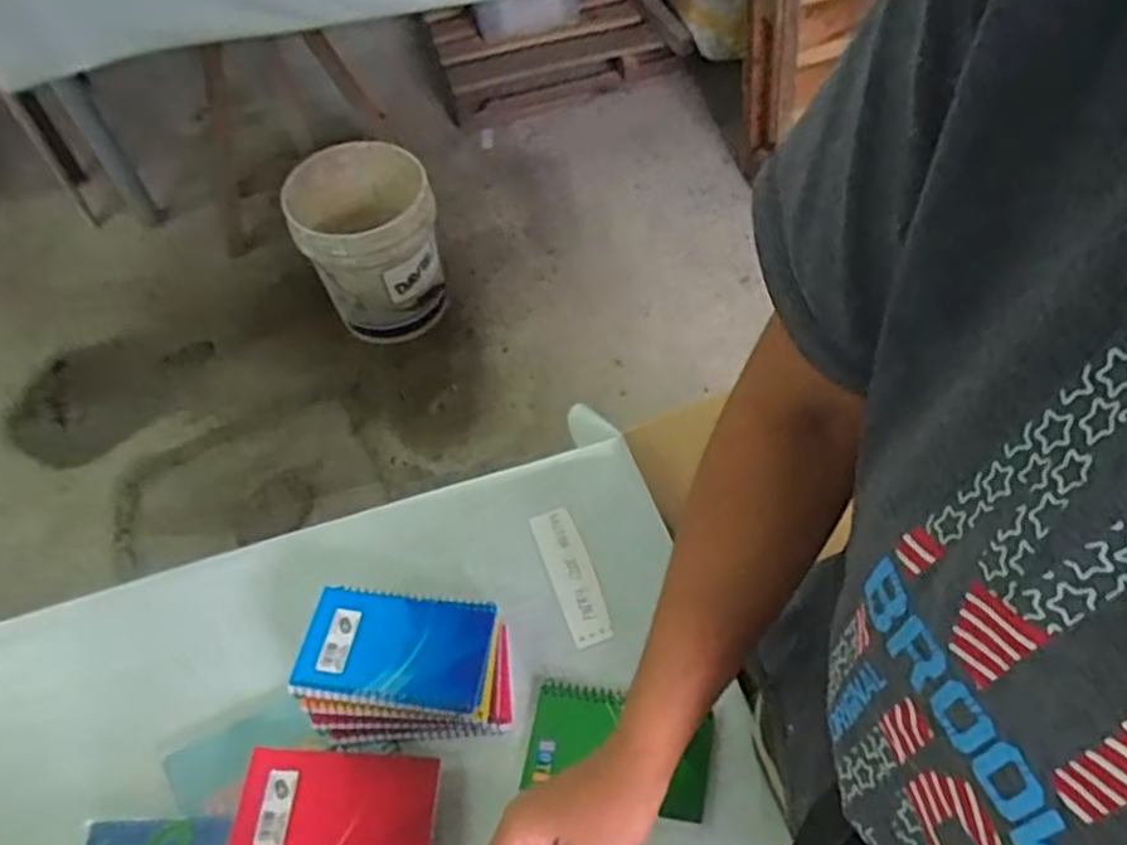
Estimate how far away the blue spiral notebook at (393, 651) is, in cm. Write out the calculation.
Endpoints: (302, 641), (489, 664)
Actual span ≈ 13.8 cm
Span in the image = √((489 - 302)² + (664 - 641)²) = 188 px
Focal length ≈ 810 px
Distance = focal length × actual span / span in the image = 810 × 13.8 / 188 = 59.5 cm
